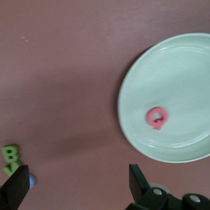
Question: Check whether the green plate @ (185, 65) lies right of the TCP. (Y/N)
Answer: Y.

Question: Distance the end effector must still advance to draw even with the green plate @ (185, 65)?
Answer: 105mm.

